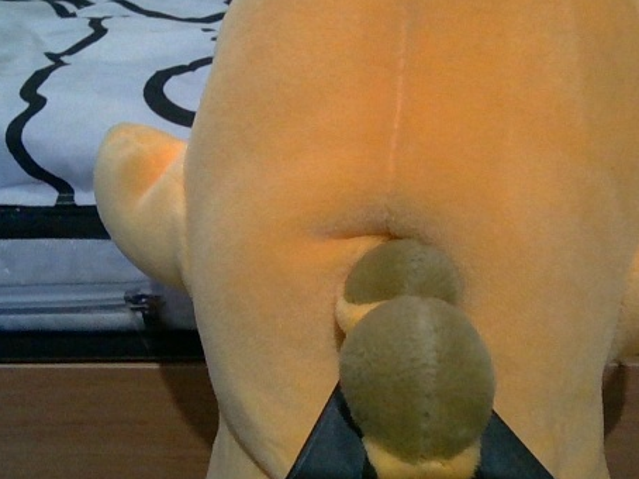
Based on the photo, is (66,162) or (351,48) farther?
(66,162)

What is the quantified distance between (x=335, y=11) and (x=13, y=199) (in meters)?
0.186

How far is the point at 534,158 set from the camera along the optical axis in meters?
0.095

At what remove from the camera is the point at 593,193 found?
100 mm

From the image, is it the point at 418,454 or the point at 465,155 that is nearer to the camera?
the point at 418,454

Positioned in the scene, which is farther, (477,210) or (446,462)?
(477,210)

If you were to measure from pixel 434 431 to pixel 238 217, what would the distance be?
0.175ft

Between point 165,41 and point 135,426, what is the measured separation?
203 millimetres

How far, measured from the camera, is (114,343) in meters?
0.264

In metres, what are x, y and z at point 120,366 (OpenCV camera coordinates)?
(-0.093, 0.060, 0.268)

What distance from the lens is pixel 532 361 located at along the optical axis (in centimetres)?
9.6

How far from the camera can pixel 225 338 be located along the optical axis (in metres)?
0.105

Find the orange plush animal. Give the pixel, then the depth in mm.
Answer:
(432, 124), 93 mm

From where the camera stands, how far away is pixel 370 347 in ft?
0.230

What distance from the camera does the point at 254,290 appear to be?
0.328ft

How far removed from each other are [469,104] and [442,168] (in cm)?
1.3

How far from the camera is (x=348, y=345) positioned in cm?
7.3

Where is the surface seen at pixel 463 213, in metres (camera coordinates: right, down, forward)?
(0.024, -0.004, 0.090)
